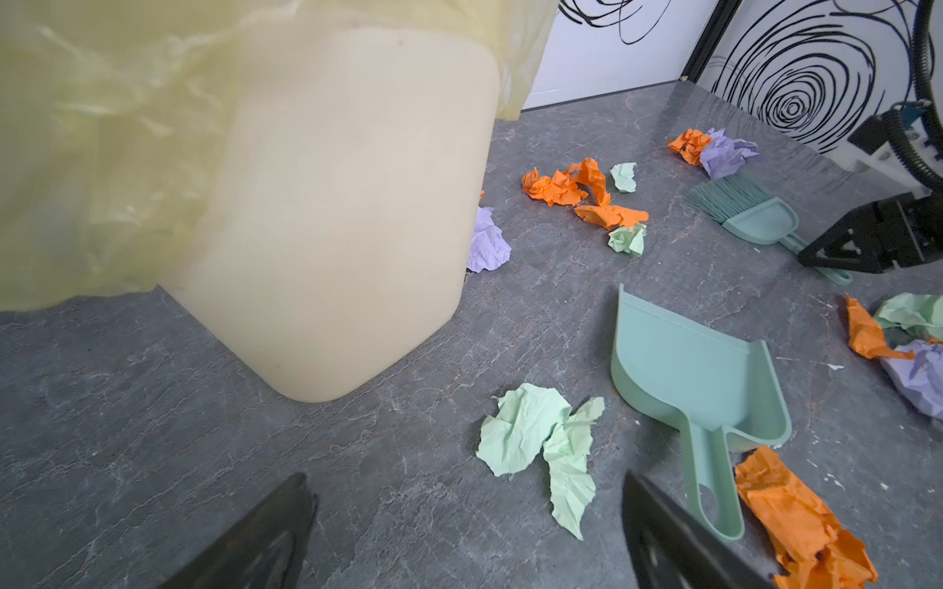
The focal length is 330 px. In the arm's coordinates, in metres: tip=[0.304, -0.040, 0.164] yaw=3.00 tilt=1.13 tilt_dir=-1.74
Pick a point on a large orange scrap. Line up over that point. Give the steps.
Large orange scrap: pixel (823, 559)
Where the gripper would land: (449, 538)
Error right in the picture ≈ 0.257 m
Error up in the picture ≈ -0.013 m
Picture right, in the arm's axes = (cos(yaw), sin(yaw)) = (cos(3.00), sin(3.00)) = (-0.990, 0.141)
Picture up, in the arm's axes = (-sin(yaw), cos(yaw)) = (-0.141, -0.990)
Move = error right × picture right + error up × picture up = 0.257 × (-0.990, 0.141) + (-0.013) × (-0.141, -0.990) = (-0.253, 0.049) m
Target = tip + move = (0.304, -0.040) + (-0.253, 0.049) = (0.051, 0.009) m
Distance to move = √((-0.253)² + 0.049²) = 0.258 m
Lined up to begin with (within 0.02 m)? 0.258 ≥ 0.02, so no
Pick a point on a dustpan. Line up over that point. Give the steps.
Dustpan: pixel (695, 377)
Where the gripper would land: (449, 538)
Error right in the picture ≈ 0.226 m
Error up in the picture ≈ 0.115 m
Picture right, in the arm's axes = (cos(yaw), sin(yaw)) = (cos(3.00), sin(3.00)) = (-0.990, 0.141)
Picture up, in the arm's axes = (-sin(yaw), cos(yaw)) = (-0.141, -0.990)
Move = error right × picture right + error up × picture up = 0.226 × (-0.990, 0.141) + 0.115 × (-0.141, -0.990) = (-0.240, -0.082) m
Target = tip + move = (0.304, -0.040) + (-0.240, -0.082) = (0.064, -0.122) m
Distance to move = √((-0.240)² + (-0.082)²) = 0.254 m
Lined up to begin with (within 0.02 m)? 0.254 ≥ 0.02, so no
